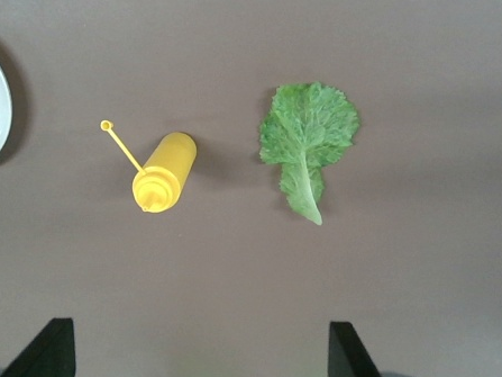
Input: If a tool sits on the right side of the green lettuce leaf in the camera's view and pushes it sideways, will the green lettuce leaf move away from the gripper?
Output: No
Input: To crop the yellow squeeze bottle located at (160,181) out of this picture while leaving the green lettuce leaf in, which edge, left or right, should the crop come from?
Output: Left
